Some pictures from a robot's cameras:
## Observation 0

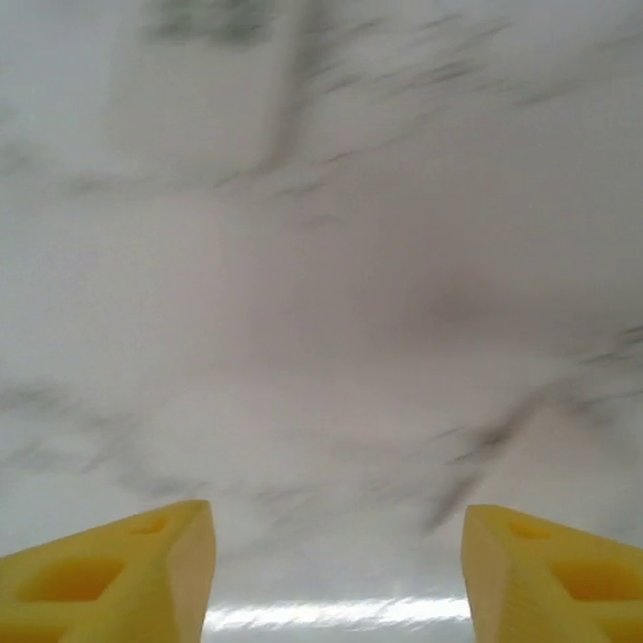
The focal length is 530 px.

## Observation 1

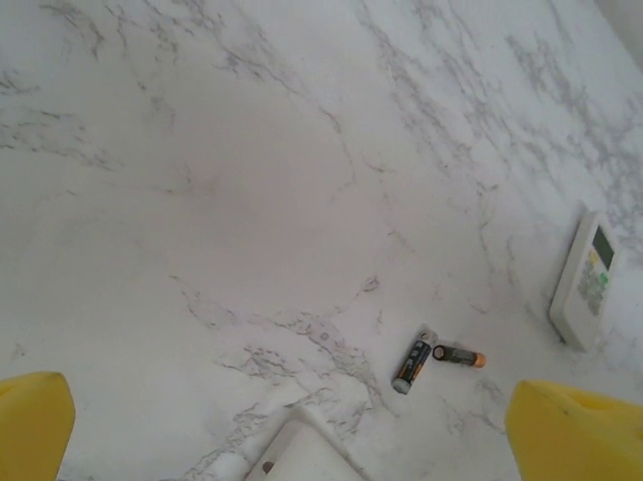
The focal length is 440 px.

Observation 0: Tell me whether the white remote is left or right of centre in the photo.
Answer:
left
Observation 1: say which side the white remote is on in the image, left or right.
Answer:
right
